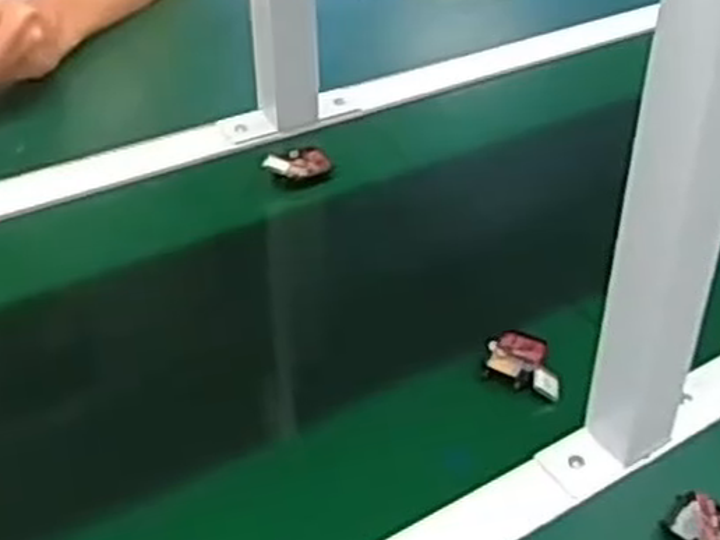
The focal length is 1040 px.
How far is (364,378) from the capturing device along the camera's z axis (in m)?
1.00

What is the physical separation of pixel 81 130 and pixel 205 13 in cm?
23.8

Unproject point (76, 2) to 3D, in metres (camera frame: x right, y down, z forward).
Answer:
(-0.247, -0.240, 0.970)

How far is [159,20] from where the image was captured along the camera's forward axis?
109.1 centimetres

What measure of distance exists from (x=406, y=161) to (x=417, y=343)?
0.17m

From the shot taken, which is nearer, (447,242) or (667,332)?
(667,332)

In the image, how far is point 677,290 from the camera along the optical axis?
0.54m

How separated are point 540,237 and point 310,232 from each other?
0.22 m

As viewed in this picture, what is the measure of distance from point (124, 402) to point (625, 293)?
0.90 m

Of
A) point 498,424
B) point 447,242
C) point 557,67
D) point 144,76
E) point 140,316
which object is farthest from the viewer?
point 140,316

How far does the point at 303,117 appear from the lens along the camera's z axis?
885 mm

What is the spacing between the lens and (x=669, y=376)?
1.880 ft

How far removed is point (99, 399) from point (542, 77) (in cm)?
76.6

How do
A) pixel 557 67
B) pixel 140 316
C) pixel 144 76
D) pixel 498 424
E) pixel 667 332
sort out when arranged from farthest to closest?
pixel 140 316 > pixel 144 76 > pixel 557 67 > pixel 498 424 > pixel 667 332

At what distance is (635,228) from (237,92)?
1.758 feet

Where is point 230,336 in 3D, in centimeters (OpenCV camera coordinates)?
(-14.8, 7.9, 129.8)

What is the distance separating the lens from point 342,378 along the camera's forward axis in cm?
101.7

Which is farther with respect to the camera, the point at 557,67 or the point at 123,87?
the point at 123,87

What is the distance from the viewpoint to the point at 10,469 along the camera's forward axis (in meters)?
1.35

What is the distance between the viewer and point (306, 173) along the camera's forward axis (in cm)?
84.3

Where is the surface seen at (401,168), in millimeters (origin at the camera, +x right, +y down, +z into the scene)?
(37, -88, 904)

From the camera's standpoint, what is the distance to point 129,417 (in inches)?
52.88

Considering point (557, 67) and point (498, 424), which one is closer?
point (498, 424)
